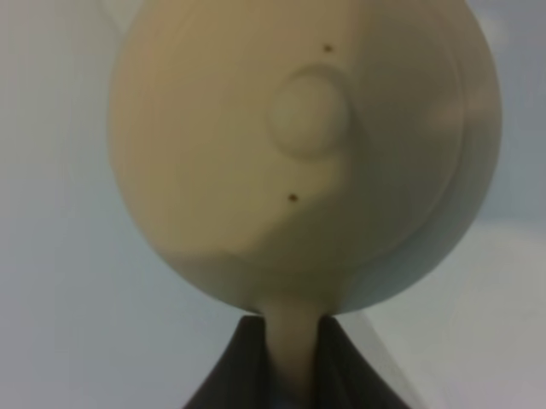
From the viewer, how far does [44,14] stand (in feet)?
0.875

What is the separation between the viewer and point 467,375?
0.318 metres

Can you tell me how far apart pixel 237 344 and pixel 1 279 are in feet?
0.695

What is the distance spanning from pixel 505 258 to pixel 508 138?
0.210 ft

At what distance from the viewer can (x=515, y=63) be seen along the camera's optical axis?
0.621 ft

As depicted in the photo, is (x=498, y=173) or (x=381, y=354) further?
(x=381, y=354)

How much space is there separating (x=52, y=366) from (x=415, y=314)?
0.208 metres

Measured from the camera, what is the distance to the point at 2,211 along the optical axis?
0.873 feet

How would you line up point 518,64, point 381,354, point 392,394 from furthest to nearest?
point 381,354, point 518,64, point 392,394

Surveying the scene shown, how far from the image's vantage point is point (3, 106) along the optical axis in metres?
0.267

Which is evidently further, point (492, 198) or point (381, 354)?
point (381, 354)

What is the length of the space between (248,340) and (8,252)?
0.688 feet

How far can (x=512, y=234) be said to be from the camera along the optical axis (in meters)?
0.232

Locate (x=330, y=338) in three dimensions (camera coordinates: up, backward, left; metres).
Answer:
(-0.027, -0.106, -0.011)

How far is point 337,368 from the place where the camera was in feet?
0.313

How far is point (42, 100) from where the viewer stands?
26.9cm

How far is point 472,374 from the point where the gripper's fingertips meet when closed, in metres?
0.233

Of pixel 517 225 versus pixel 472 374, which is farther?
pixel 472 374

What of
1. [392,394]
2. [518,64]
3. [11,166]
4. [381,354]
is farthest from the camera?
[381,354]

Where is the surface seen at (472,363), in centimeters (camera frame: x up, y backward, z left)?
(-9.2, -30.8, -11.5)

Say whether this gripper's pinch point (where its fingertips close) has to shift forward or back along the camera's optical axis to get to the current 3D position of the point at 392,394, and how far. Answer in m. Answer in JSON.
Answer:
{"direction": "back", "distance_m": 0.037}

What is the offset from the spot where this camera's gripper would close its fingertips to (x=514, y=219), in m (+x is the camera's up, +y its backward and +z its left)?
(0.025, -0.102, -0.099)

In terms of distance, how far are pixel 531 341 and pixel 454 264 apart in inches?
2.15

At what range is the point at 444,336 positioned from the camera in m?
0.309

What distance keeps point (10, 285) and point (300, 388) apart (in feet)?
0.716

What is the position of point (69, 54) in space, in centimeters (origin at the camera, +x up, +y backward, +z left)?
(7.9, -26.9, 10.7)

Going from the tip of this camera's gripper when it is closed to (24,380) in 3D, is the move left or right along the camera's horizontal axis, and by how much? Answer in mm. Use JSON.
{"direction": "left", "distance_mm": 140}
